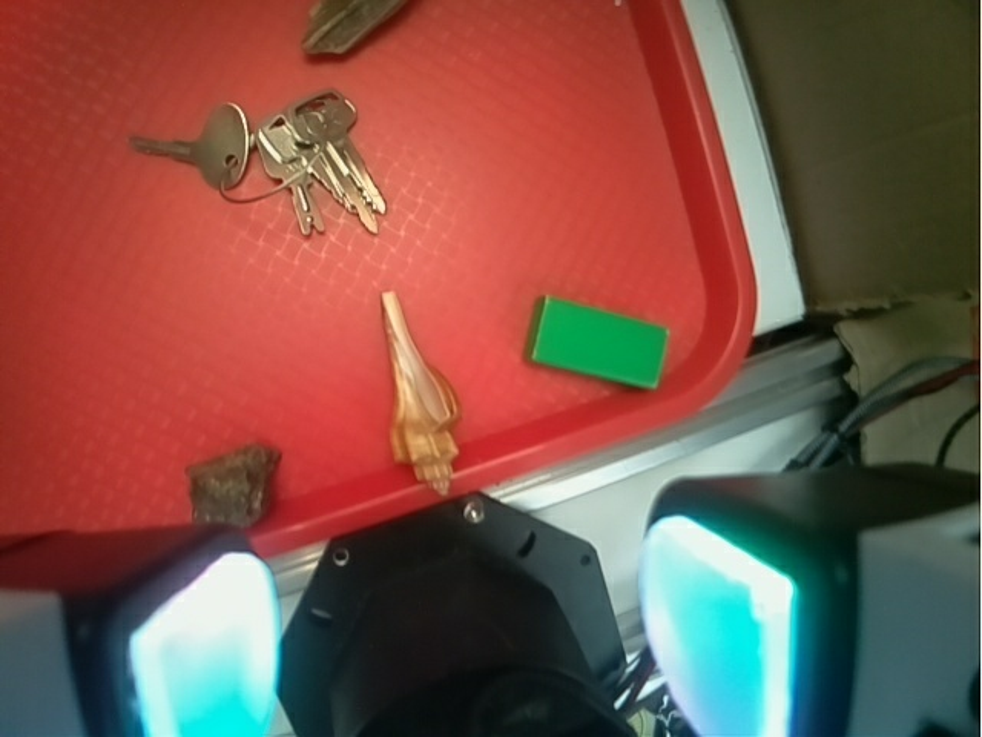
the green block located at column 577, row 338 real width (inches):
1.2
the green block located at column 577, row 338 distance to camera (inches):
8.8
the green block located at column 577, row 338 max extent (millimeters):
63
